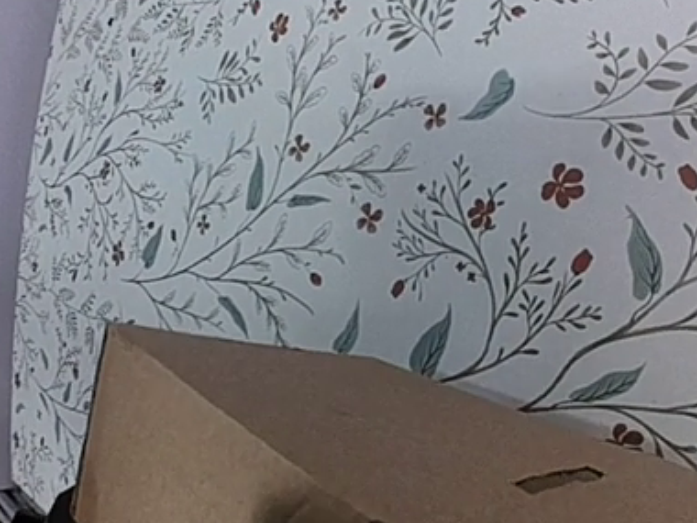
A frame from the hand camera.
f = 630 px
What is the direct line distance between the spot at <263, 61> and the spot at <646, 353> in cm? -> 25.7
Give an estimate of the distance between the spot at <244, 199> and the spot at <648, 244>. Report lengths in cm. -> 21.8
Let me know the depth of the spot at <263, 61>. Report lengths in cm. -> 34.4
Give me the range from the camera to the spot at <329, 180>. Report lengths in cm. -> 30.1
